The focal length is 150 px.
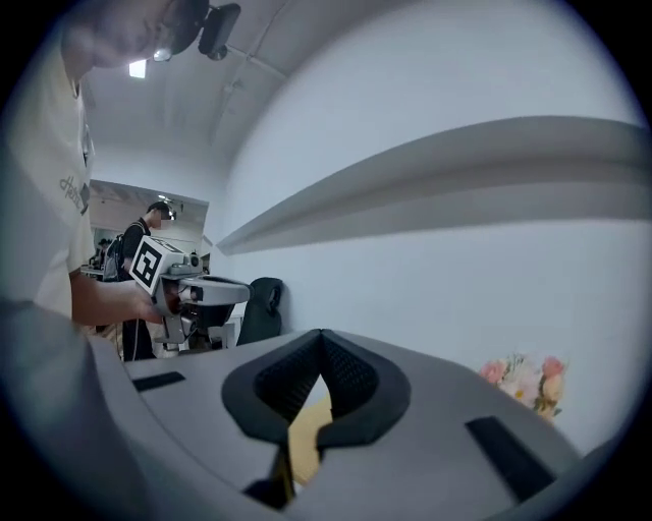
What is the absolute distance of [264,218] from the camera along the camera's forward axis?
0.846 meters

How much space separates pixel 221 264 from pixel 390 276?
2417 millimetres

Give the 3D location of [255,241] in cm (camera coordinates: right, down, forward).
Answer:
(-59.5, -12.3, 122.4)

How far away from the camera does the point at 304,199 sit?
61.1 cm

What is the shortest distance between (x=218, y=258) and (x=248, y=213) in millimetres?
1611

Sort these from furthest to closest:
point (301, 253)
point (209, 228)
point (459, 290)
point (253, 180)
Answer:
point (209, 228) > point (253, 180) > point (301, 253) > point (459, 290)

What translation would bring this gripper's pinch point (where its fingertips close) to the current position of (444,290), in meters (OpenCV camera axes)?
(0.312, 0.035, 0.227)

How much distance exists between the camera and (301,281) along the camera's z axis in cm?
73.5

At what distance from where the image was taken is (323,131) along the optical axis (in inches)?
19.16

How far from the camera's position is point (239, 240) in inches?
61.94

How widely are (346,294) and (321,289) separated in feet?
0.425

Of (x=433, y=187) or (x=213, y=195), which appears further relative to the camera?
(x=213, y=195)

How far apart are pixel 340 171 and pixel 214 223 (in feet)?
7.861

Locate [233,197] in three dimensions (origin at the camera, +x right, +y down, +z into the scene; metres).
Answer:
(-0.955, -0.607, 1.403)

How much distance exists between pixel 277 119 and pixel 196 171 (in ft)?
6.210

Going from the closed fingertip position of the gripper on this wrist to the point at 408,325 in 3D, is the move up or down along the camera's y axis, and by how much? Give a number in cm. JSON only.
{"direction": "down", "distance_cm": 14.2}

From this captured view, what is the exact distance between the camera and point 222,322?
230mm

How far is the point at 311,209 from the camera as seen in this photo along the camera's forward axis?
70.3 cm

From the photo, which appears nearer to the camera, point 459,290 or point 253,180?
point 459,290

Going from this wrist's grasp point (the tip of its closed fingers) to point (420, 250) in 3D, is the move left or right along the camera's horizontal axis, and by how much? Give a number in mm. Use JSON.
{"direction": "right", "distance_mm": 271}

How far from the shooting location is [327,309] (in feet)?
1.966

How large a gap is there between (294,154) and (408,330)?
31.34 inches

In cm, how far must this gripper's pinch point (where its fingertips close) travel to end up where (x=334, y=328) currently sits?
51.1

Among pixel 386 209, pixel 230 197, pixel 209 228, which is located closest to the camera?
pixel 386 209

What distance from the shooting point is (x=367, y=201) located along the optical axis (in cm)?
52.7

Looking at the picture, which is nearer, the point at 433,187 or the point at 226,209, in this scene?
the point at 433,187

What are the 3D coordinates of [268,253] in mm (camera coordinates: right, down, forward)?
(-392, -16, 1012)
